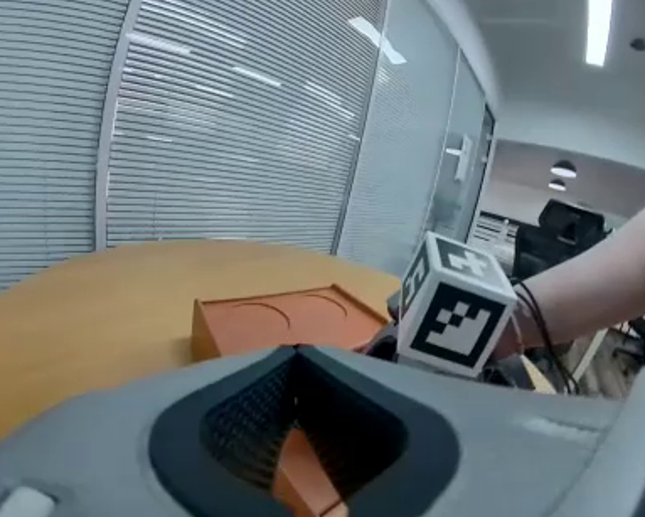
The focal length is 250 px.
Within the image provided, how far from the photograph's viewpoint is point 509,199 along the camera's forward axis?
469.5 centimetres

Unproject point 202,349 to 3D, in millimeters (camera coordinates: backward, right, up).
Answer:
(-278, -139, -111)

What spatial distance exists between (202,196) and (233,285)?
0.442 m

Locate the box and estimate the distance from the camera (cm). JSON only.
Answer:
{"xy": [271, 324], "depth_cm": 31.9}

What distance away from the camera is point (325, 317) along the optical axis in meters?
0.366

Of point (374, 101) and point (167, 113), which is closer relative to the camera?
point (167, 113)

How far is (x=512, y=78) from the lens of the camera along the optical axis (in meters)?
2.670

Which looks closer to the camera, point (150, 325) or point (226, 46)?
point (150, 325)

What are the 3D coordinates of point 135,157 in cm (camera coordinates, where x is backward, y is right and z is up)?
(-59.8, -55.2, 28.6)

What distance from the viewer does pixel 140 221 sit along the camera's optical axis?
0.684 meters

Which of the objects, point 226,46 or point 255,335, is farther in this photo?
point 226,46

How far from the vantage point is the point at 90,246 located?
600 mm

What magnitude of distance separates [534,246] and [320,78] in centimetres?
134.4

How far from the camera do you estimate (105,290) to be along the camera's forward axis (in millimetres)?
371

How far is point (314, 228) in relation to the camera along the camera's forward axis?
4.083 feet

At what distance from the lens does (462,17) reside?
150.7 cm

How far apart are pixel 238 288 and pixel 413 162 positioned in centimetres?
158.5

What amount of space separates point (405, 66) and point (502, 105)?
2902 mm
